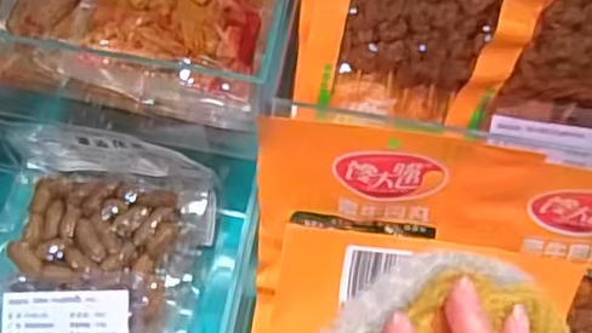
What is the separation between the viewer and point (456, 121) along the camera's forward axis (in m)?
0.489

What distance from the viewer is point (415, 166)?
0.457 m

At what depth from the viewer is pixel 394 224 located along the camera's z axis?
1.620 ft

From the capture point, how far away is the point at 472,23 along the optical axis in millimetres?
457

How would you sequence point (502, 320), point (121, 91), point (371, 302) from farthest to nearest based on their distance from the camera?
point (121, 91), point (502, 320), point (371, 302)

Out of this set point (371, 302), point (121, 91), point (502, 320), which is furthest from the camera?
point (121, 91)

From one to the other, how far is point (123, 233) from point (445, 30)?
0.255 m

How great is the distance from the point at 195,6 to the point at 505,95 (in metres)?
0.205

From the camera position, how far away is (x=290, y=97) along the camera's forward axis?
0.519 metres

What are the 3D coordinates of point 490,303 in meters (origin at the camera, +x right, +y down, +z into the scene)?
(0.068, 0.048, 0.275)

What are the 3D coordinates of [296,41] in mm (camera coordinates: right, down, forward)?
(0, -85, 507)

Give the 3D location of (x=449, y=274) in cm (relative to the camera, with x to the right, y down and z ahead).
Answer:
(5.1, 3.6, 26.0)

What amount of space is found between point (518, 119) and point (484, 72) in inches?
1.55

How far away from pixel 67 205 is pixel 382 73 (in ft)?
0.794

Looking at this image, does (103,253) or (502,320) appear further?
(103,253)

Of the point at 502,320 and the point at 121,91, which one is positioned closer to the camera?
the point at 502,320

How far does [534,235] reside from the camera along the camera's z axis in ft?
1.577

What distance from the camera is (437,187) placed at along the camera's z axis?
46.5 cm

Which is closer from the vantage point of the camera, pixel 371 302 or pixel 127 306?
pixel 371 302

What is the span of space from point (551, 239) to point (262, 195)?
182 mm

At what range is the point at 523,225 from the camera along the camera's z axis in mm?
477

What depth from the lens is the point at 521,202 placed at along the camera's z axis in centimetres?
46.7

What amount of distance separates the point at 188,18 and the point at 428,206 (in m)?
0.196
